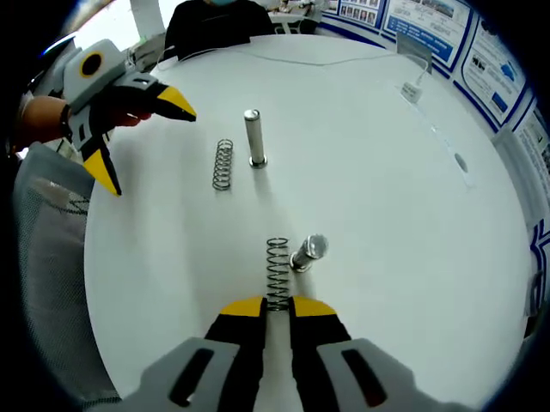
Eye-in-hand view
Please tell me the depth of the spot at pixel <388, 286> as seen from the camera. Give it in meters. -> 0.121 m
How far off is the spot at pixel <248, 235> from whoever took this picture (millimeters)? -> 139 mm
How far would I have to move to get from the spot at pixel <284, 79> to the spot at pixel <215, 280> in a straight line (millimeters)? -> 297 mm
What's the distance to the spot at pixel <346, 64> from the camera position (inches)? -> 11.4 in
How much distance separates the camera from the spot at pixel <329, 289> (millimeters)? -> 122 mm
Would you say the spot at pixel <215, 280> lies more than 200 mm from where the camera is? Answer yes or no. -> no
